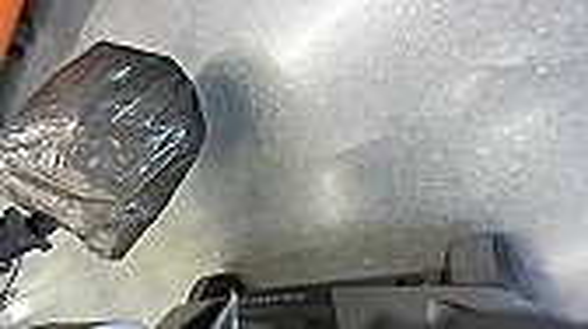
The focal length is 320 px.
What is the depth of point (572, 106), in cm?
39.2
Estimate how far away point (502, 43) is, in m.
0.414
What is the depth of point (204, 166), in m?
0.772
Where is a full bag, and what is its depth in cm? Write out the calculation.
Pixel: (113, 141)
Edge pixels: (50, 218), (156, 57)
Apparent span = √((156 − 50)² + (218 − 57)²) = 193 px
Actual span ≈ 30.7 cm
Depth = focal length × actual span / apparent span = 320 × 30.7 / 193 = 50.9 cm
